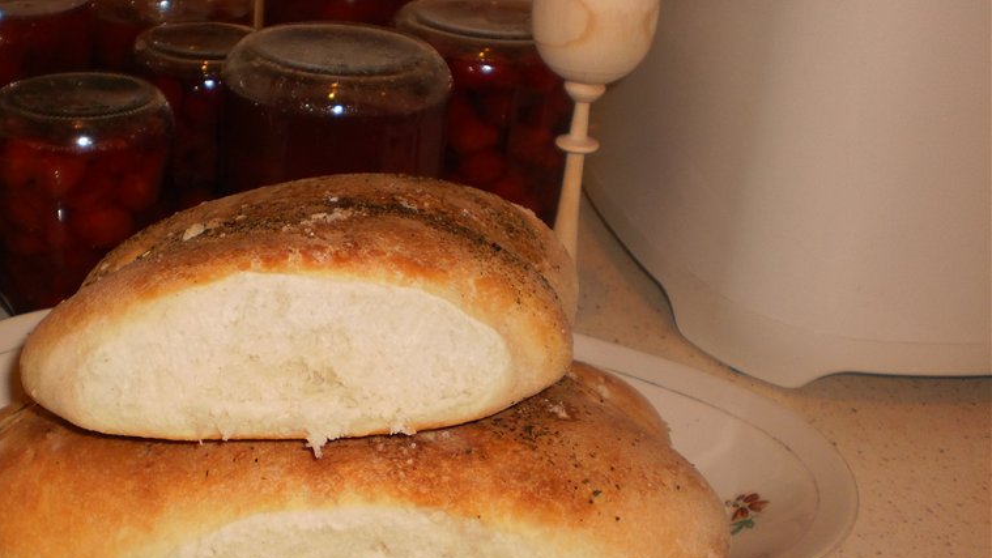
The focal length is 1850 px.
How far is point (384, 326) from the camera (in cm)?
59.8
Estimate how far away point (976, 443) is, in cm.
79.9
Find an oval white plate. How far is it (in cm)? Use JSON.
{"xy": [697, 414], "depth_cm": 74.1}
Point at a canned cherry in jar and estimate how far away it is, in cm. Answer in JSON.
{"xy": [71, 178], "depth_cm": 76.9}
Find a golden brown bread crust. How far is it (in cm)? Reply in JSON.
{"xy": [455, 482], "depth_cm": 60.8}
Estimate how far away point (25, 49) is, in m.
0.83
